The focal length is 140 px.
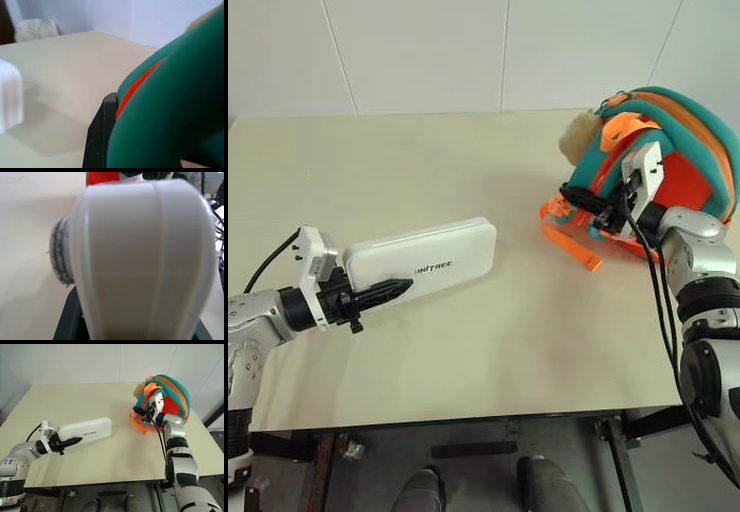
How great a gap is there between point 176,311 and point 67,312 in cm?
5.0

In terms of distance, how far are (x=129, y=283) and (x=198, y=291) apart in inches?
1.18

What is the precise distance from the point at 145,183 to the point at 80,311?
0.217 ft

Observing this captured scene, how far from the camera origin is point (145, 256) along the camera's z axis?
0.05 meters

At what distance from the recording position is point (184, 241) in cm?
5.3

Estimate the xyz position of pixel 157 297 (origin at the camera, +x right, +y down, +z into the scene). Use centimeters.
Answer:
(2.0, 1.7, 5.8)

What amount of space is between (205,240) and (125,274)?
0.111 feet

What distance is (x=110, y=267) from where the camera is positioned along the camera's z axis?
0.180 feet

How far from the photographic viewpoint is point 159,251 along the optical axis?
0.05 metres

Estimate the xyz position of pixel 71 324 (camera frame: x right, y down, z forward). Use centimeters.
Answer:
(-1.8, 3.0, 6.1)

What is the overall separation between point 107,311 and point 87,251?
0.03 metres

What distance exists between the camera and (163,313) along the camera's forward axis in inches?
2.40

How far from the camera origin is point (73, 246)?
2.24 inches

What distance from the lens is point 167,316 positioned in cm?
6.2

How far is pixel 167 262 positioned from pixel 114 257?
21mm

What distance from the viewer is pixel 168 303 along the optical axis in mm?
59

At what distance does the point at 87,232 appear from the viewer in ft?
0.18

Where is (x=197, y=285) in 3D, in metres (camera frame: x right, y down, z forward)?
(0.036, 0.012, 0.058)
